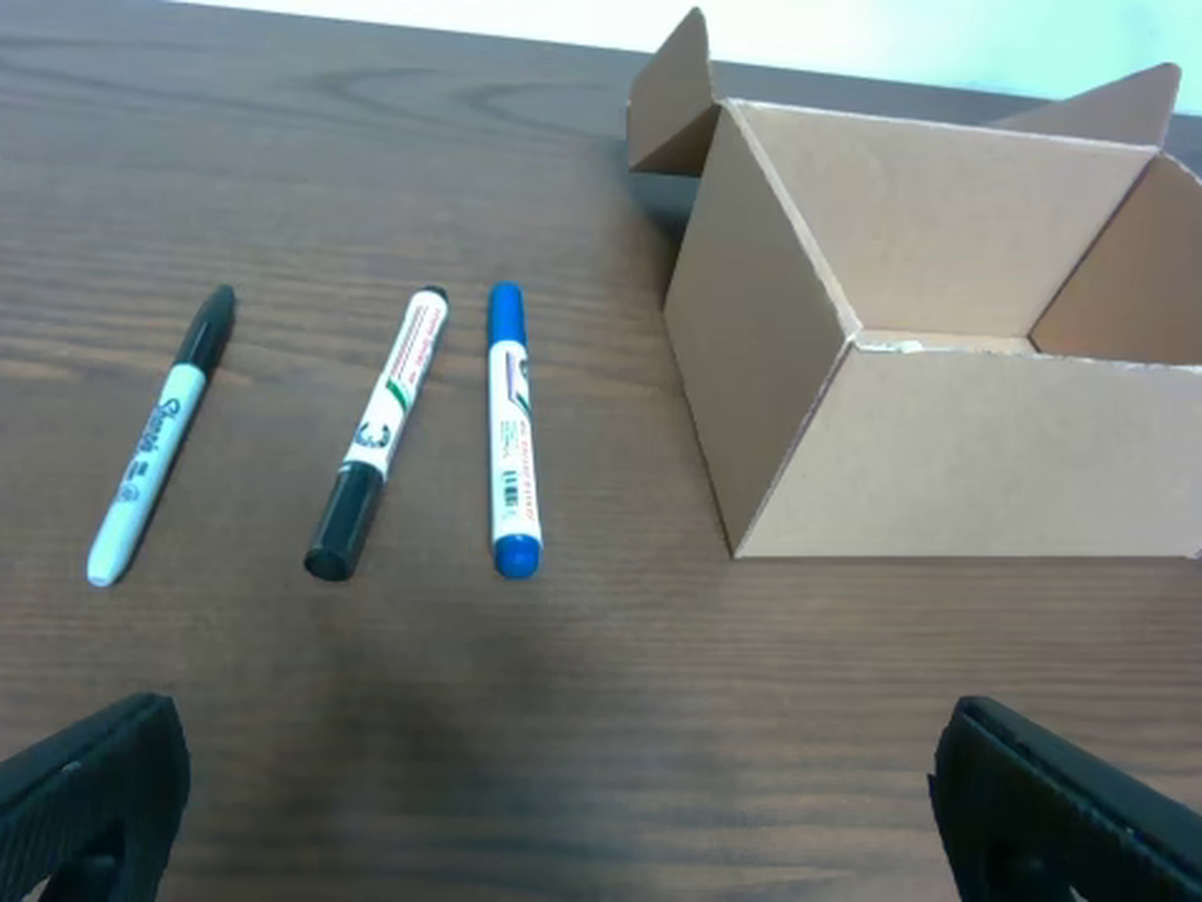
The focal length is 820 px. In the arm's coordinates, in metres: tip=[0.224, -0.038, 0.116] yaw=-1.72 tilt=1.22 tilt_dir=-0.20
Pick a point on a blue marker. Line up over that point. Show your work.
Blue marker: pixel (517, 529)
Spot straight below the gripper: below the image
Error right in the image ≈ 0.006 m
Error up in the image ≈ 0.118 m
Image right, in the arm's axes = (cos(yaw), sin(yaw)) = (cos(-1.72), sin(-1.72)) = (-0.149, -0.989)
Image up, in the arm's axes = (-sin(yaw), cos(yaw)) = (0.989, -0.149)
Move = error right × image right + error up × image up = 0.006 × (-0.149, -0.989) + 0.118 × (0.989, -0.149) = (0.116, -0.024) m
Target = tip + move = (0.224, -0.038) + (0.116, -0.024) = (0.340, -0.062) m
Length of the move = √(0.116² + (-0.024)²) = 0.118 m
Lined up to begin with (within 0.02 m)? 0.118 ≥ 0.02, so no
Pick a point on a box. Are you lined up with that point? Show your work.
Box: pixel (957, 352)
Spot straight below the gripper: below the image
Error right in the image ≈ 0.109 m
Error up in the image ≈ 0.122 m
Image right, in the arm's axes = (cos(yaw), sin(yaw)) = (cos(-1.72), sin(-1.72)) = (-0.149, -0.989)
Image up, in the arm's axes = (-sin(yaw), cos(yaw)) = (0.989, -0.149)
Move = error right × image right + error up × image up = 0.109 × (-0.149, -0.989) + 0.122 × (0.989, -0.149) = (0.104, -0.126) m
Target = tip + move = (0.224, -0.038) + (0.104, -0.126) = (0.328, -0.164) m
Length of the move = √(0.104² + (-0.126)²) = 0.163 m
Lined up (within 0.02 m)? 0.163 ≥ 0.02, so no
